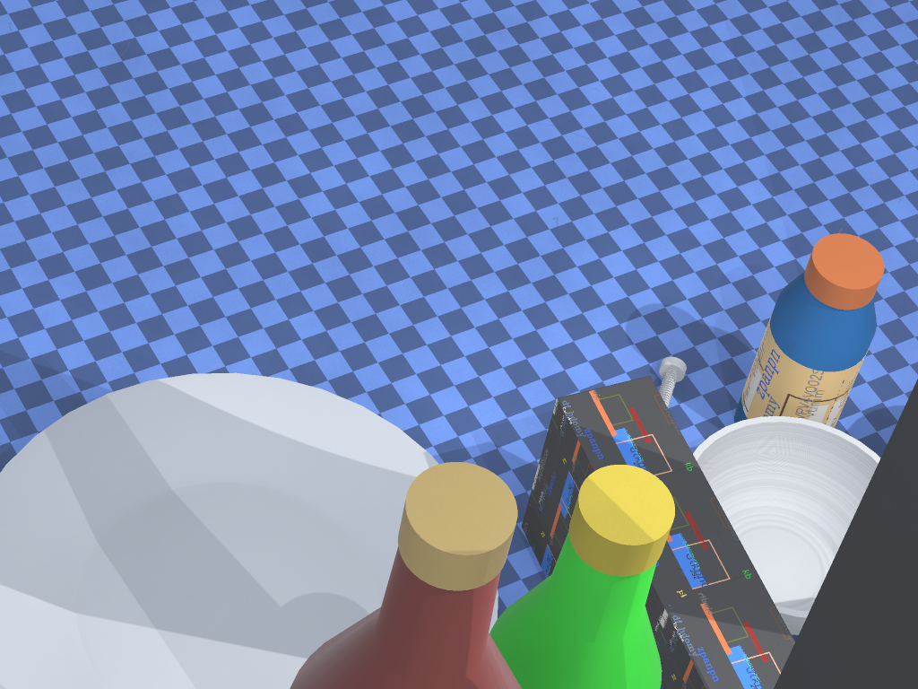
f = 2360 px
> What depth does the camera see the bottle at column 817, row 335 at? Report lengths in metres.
0.969
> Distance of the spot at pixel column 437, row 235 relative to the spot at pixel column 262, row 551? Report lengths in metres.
0.198
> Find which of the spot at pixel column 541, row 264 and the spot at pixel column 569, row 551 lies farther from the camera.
spot at pixel column 541, row 264
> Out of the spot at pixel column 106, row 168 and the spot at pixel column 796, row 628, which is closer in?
spot at pixel column 796, row 628
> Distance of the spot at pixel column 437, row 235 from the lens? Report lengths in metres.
1.089
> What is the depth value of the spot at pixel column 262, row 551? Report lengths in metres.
0.962
